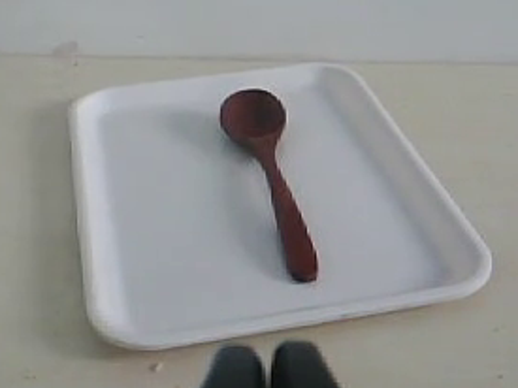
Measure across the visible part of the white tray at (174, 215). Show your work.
Real size ≈ 19.7 cm
Opposite edges: (79, 226), (434, 177)
Size in pixels = √((434 - 79)² + (226 - 177)²) = 358 px
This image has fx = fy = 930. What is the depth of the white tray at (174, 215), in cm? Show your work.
Depth = focal length · real size / size in pixels = 930 · 19.7 / 358 = 51.2 cm
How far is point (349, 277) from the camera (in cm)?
45.7
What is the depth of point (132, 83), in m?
0.65
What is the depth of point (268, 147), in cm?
54.9
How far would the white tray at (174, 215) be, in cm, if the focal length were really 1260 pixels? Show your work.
Depth = focal length · real size / size in pixels = 1260 · 19.7 / 358 = 69.3 cm
